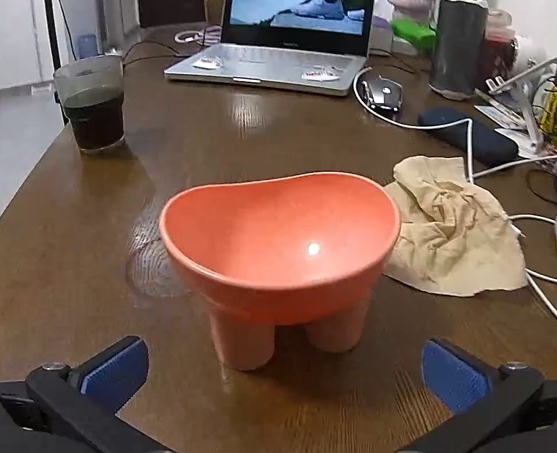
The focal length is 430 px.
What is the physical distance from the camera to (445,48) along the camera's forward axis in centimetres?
61.3

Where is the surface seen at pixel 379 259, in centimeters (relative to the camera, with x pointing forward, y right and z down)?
(20.7, 5.1, 1.7)

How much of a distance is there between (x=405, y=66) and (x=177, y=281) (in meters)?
0.686

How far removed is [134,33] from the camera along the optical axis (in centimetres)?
403.4

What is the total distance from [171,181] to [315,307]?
27.1cm

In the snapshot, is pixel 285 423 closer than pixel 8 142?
Yes

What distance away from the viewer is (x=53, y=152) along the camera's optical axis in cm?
48.6

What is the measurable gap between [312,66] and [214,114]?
238 millimetres

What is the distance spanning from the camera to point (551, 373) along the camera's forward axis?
0.241m

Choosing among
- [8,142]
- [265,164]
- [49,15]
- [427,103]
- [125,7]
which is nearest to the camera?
[265,164]

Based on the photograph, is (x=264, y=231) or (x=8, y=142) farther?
(x=8, y=142)

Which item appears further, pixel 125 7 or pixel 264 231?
pixel 125 7

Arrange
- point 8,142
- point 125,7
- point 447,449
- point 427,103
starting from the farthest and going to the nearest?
1. point 125,7
2. point 8,142
3. point 427,103
4. point 447,449

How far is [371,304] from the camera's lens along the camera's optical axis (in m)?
0.298

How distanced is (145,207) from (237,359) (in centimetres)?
20.1

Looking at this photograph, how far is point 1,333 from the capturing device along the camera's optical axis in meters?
0.261

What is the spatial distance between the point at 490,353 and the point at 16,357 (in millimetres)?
333

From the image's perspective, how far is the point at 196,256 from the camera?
0.237 m

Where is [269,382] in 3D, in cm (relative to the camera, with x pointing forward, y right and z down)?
(24.6, -0.5, 9.5)

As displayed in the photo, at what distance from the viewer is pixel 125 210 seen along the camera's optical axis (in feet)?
1.270

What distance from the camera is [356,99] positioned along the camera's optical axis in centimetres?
61.8

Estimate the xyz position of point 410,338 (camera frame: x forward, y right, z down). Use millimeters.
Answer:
(273, 91, 77)

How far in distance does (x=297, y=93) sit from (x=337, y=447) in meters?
0.535
